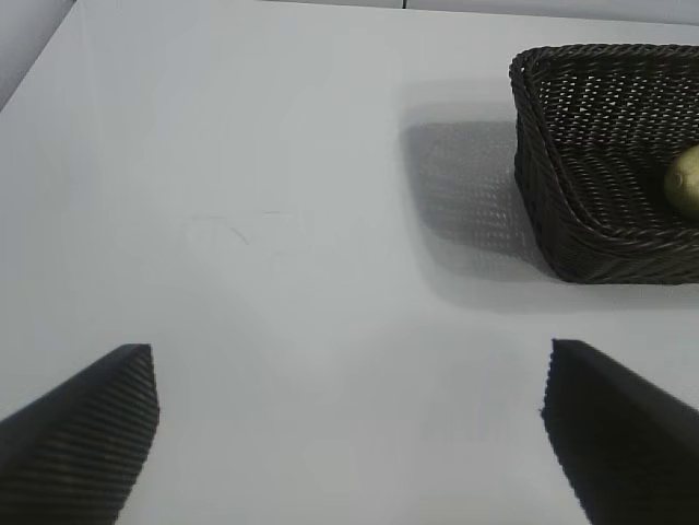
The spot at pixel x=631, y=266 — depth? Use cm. Around 40.2cm.
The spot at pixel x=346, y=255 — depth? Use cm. Around 44.2cm.
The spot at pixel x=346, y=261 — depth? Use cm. Around 43.8cm.
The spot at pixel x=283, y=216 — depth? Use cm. Around 46.3cm.
